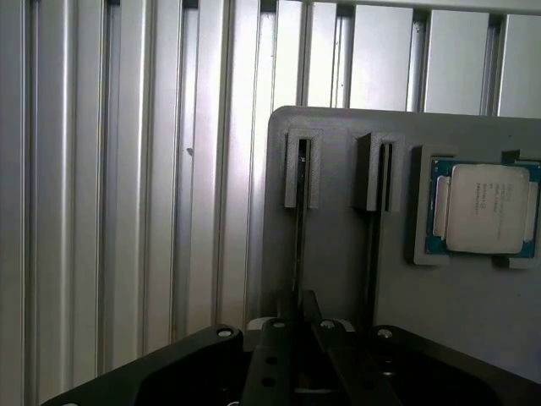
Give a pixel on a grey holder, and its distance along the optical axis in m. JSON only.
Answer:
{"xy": [338, 261], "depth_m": 0.170}

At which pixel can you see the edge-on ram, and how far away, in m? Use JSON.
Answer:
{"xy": [299, 222], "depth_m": 0.157}

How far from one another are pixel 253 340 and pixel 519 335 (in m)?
0.153

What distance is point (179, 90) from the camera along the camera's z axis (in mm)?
174

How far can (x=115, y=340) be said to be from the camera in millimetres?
181

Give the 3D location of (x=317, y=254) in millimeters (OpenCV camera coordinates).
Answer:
(24, 24, 170)

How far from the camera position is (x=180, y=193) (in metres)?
0.179

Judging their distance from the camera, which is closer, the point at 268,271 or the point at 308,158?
the point at 308,158

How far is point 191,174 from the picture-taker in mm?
178

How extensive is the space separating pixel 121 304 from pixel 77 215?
54 mm

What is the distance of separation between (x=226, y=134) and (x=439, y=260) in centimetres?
12.3

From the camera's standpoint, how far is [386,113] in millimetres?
167

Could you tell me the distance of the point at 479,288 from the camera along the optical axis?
0.561ft

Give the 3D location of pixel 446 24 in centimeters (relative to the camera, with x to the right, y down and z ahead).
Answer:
(9.2, -9.5, 17.1)

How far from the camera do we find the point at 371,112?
0.547 ft

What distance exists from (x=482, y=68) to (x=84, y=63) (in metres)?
0.209

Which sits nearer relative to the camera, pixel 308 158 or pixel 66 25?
pixel 308 158

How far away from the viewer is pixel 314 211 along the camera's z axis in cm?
16.8
